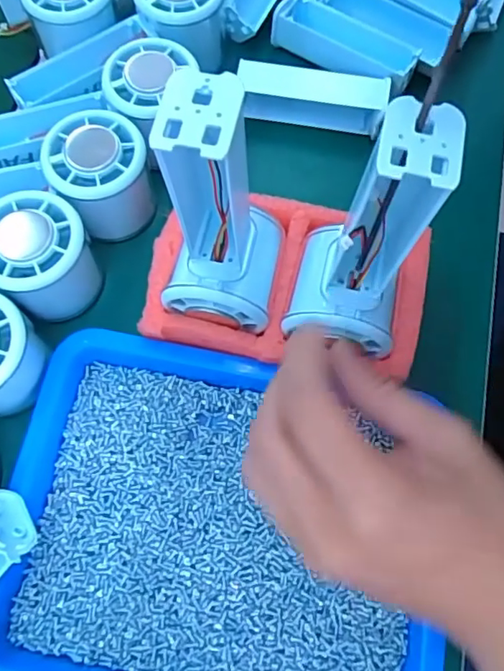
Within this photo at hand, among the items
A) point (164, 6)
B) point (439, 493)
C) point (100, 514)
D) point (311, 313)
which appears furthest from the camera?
point (164, 6)

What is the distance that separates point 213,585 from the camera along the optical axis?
264mm

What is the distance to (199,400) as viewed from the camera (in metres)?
0.29

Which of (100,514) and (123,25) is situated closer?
(100,514)

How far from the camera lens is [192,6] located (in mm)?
319

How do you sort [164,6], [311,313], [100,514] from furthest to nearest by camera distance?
[164,6] → [100,514] → [311,313]

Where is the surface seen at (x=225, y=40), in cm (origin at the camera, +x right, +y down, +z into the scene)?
(-2.0, -22.1, 38.8)

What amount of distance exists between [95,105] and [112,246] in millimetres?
87

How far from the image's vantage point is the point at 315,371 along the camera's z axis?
180mm

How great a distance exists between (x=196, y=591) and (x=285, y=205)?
0.683 feet

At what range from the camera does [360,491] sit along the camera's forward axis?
6.35 inches

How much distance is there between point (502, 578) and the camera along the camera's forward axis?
17.2 cm

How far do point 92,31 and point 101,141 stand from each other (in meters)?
0.10

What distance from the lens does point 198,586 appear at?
0.26 metres

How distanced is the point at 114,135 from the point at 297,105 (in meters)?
0.13

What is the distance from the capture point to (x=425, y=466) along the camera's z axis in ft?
0.58

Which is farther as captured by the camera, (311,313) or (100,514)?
(100,514)

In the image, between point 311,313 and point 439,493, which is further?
point 311,313

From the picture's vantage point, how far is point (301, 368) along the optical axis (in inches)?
7.13

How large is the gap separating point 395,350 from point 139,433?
14.3cm

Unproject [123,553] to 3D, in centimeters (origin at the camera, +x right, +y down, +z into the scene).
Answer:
(-6.6, 11.2, 27.0)

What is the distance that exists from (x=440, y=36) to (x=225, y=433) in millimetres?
296

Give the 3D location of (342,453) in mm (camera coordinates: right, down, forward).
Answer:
(29, 37, 167)
